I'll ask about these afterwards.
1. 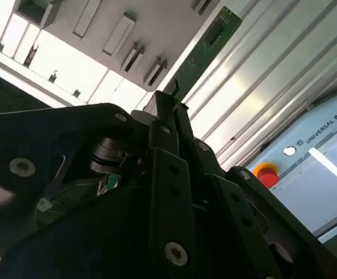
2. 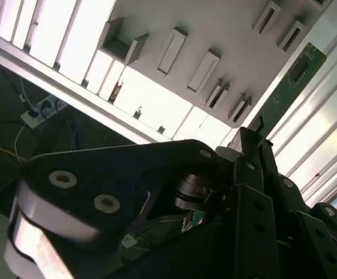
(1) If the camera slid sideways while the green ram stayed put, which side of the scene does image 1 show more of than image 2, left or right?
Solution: right
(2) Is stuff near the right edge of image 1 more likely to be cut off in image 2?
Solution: yes
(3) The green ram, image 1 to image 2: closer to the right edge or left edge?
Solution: right edge
